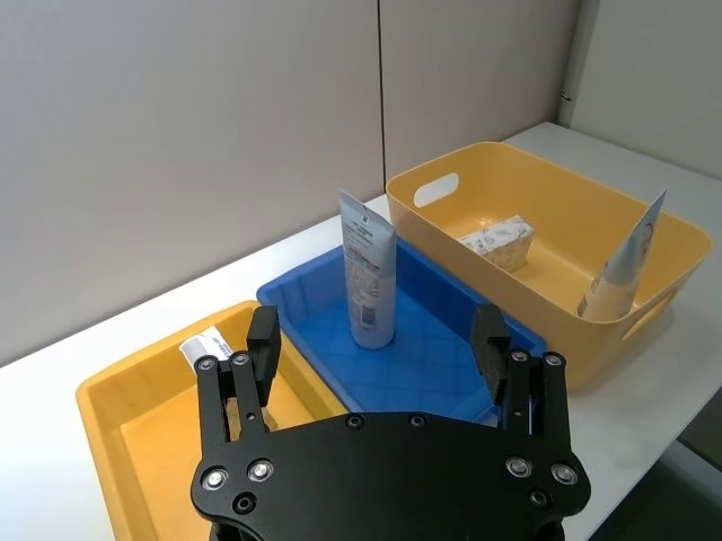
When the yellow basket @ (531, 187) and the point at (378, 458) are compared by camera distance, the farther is the yellow basket @ (531, 187).
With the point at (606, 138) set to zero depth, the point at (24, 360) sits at -18 in.
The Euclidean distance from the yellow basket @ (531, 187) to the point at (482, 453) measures 22 in.
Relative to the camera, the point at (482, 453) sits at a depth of 4 in.
